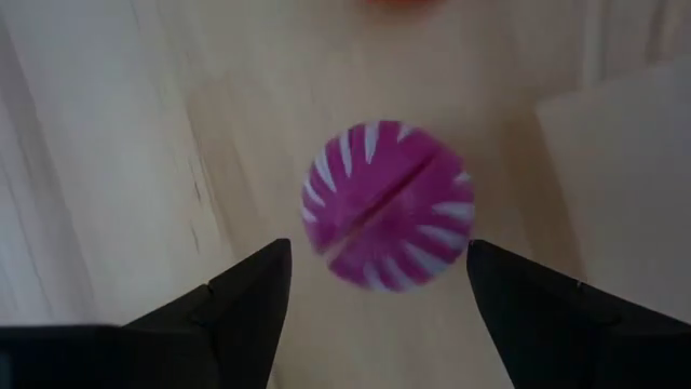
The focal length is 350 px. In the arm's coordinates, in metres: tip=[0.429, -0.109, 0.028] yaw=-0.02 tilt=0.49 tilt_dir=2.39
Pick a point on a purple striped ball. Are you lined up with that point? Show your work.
Purple striped ball: pixel (390, 209)
Going straight down, the gripper lands at: (380, 258)
Offset right in the picture ≈ 0.007 m
Offset up in the picture ≈ 0.017 m
Picture right, in the arm's axes = (cos(yaw), sin(yaw)) = (cos(-0.02), sin(-0.02)) = (1.000, -0.020)
Picture up, in the arm's axes = (-sin(yaw), cos(yaw)) = (0.020, 1.000)
Move = offset right × picture right + offset up × picture up = 0.007 × (1.000, -0.020) + 0.017 × (0.020, 1.000) = (0.007, 0.017) m
Goal = tip + move = (0.429, -0.109) + (0.007, 0.017) = (0.436, -0.092) m
Distance to move = √(0.007² + 0.017²) = 0.018 m
Lined up (within 0.02 m)? 0.018 < 0.02, so yes
